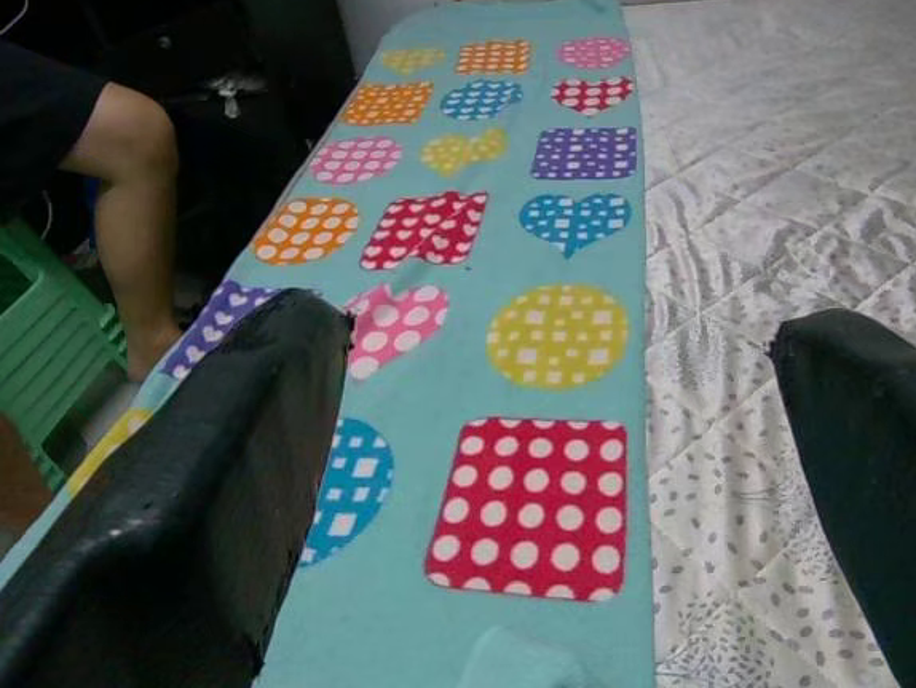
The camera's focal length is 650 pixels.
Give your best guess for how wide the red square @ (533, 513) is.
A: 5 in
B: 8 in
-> A
